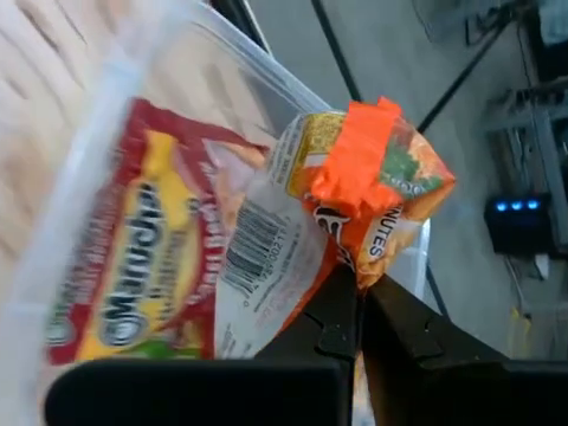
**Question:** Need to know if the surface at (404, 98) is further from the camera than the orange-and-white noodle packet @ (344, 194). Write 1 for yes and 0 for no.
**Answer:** 1

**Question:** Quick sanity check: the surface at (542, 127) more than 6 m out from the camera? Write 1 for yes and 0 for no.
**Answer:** 0

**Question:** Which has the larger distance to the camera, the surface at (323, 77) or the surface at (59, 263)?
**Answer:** surface at (323, 77)

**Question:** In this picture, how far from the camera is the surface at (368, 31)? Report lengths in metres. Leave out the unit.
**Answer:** 2.16

